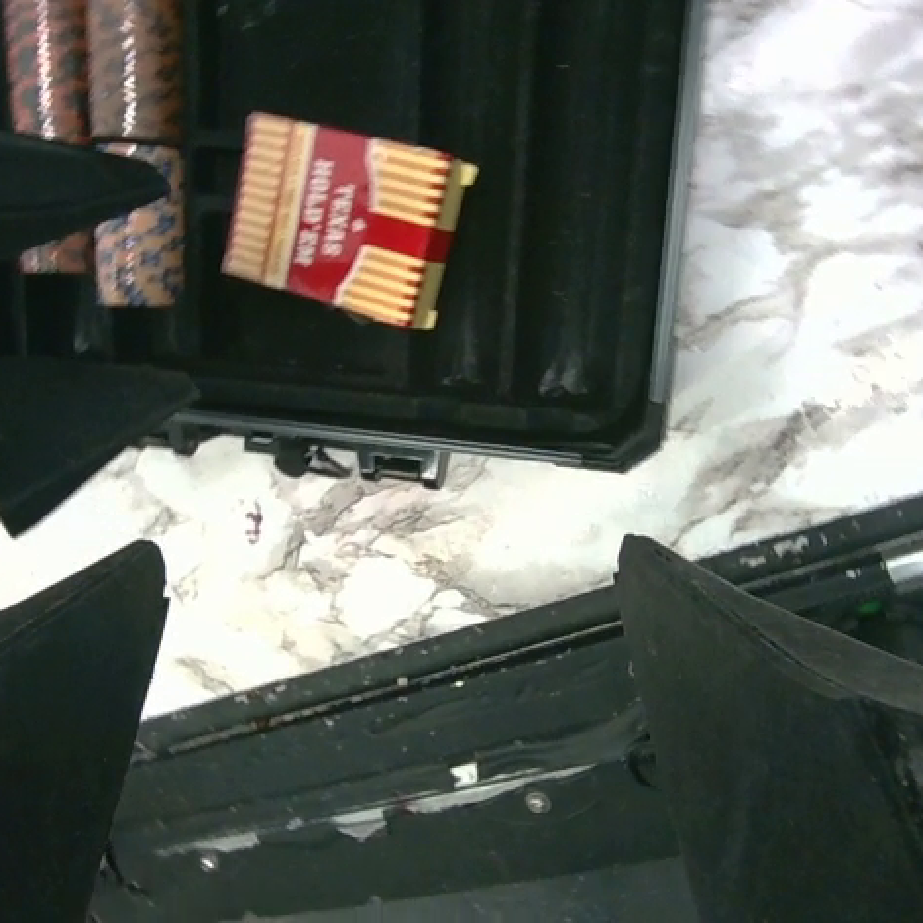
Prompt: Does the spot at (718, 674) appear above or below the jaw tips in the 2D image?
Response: The spot at (718, 674) appears below the jaw tips in the 2D image.

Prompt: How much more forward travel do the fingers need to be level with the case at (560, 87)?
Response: Estimated 8.5 in.

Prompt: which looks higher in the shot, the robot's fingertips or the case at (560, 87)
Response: In the shot, the case at (560, 87) appears higher than the robot's fingertips.

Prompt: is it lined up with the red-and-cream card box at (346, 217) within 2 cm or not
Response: No

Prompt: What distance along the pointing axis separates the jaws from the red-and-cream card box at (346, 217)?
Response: Approximately 7.2 in.

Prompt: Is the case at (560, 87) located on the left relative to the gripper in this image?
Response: No

